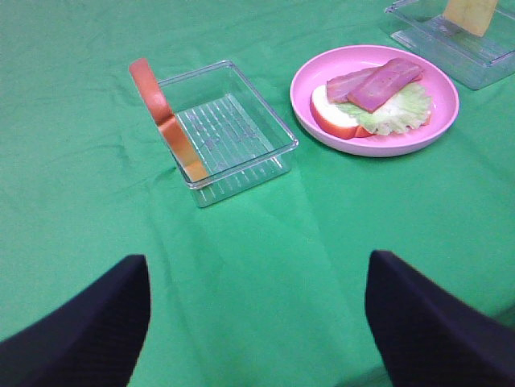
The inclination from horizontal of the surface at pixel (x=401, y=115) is 10 deg.
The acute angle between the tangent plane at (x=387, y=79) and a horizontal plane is 0 deg.
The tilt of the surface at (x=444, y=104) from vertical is 48 deg.
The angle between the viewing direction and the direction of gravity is 39 deg.
